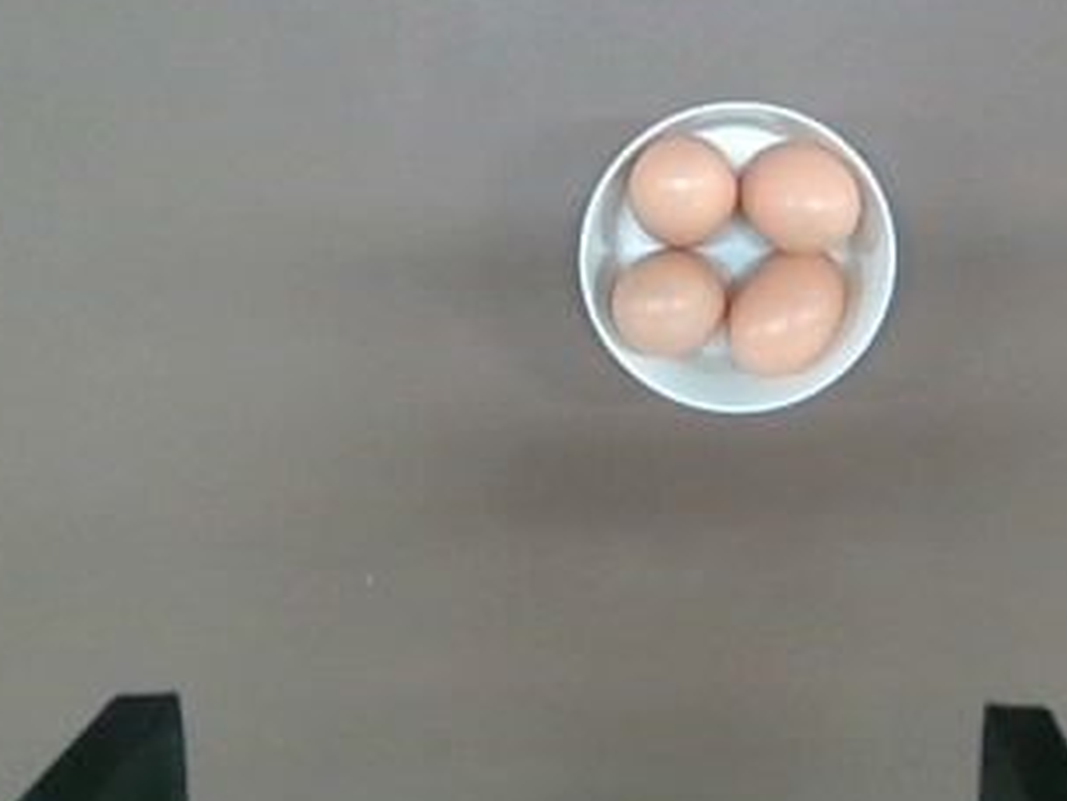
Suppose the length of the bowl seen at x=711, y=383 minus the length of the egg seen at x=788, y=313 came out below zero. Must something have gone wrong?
yes

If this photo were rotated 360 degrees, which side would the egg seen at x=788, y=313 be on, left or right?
right

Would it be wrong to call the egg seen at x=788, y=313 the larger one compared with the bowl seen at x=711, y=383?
yes

